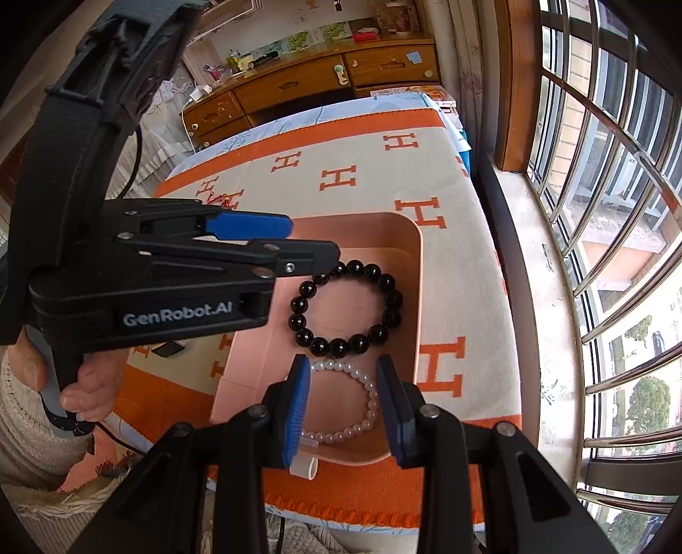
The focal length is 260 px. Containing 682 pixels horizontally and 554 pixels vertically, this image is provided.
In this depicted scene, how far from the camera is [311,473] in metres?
0.137

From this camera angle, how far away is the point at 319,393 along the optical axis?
185mm

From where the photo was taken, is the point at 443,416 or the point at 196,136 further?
the point at 196,136

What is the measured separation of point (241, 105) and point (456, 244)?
1162mm

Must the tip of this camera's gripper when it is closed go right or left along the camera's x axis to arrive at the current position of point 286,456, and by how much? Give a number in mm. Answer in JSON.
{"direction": "left", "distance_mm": 18}

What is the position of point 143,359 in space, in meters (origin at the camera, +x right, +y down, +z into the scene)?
(-0.258, 0.086, 0.259)

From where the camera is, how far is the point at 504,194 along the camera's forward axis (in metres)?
0.660

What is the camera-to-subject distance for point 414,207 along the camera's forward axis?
0.817 ft

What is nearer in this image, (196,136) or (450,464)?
(450,464)

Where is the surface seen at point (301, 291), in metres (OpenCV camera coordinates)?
(-0.034, -0.002, 0.220)

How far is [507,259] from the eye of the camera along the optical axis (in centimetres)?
68.2

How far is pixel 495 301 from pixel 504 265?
67.0cm

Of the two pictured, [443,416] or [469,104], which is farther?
[469,104]

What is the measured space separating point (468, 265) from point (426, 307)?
5.5 cm

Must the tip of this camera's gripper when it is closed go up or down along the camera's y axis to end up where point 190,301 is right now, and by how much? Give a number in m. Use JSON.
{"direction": "up", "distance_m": 0.034}

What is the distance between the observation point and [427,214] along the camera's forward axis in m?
0.240

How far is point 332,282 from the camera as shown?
228mm

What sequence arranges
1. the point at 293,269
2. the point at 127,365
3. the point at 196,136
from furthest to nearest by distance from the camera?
the point at 196,136 > the point at 127,365 > the point at 293,269

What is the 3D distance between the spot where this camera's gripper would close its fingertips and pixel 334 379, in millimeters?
65

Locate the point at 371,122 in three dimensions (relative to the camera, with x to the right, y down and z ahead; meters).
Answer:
(0.049, -0.283, 0.362)

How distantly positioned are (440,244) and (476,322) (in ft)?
0.259

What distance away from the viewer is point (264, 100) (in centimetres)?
84.9

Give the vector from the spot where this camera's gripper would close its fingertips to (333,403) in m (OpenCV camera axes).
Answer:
(-0.007, 0.044, 0.049)

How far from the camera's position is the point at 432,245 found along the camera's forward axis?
22.2cm

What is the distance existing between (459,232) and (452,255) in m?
0.028

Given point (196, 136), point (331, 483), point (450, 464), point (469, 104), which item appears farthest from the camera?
point (196, 136)

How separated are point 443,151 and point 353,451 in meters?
0.338
